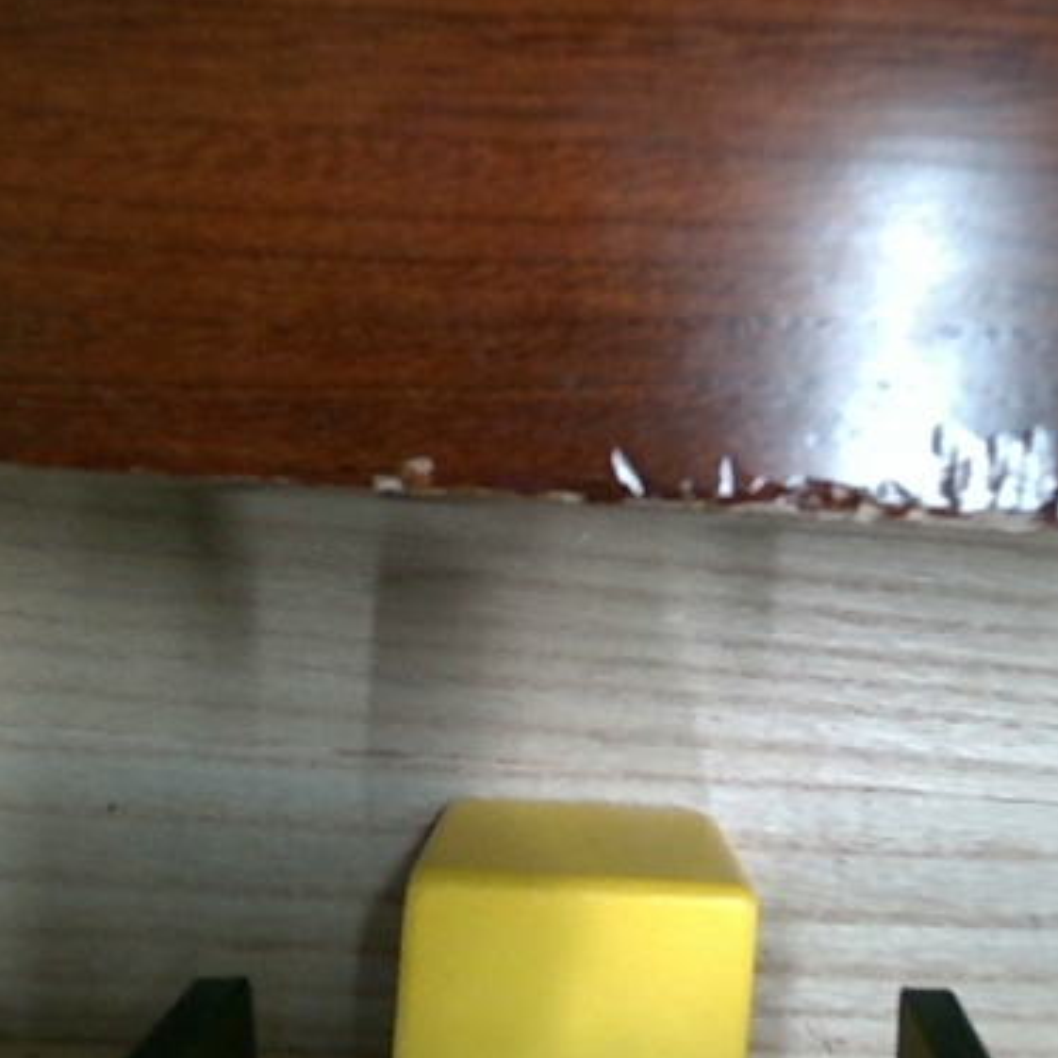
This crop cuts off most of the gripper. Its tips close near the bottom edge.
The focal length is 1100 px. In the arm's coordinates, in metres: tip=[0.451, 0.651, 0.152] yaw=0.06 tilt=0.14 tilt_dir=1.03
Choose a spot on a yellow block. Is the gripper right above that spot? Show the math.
Yellow block: at (578, 949)
Going straight down, the gripper lands at: (585, 1013)
Offset right in the image ≈ -0.001 m
Offset up in the image ≈ 0.014 m
Image right, in the arm's axes = (cos(yaw), sin(yaw)) = (cos(0.06), sin(0.06)) = (0.998, 0.060)
Image up, in the arm's axes = (-sin(yaw), cos(yaw)) = (-0.060, 0.998)
Move = offset right × image right + offset up × image up = -0.001 × (0.998, 0.060) + 0.014 × (-0.060, 0.998) = (-0.002, 0.014) m
Goal = tip + move = (0.451, 0.651) + (-0.002, 0.014) = (0.449, 0.665) m
Distance to move = √((-0.002)² + 0.014²) = 0.014 m
Lined up (within 0.02 m)? 0.014 < 0.02, so yes
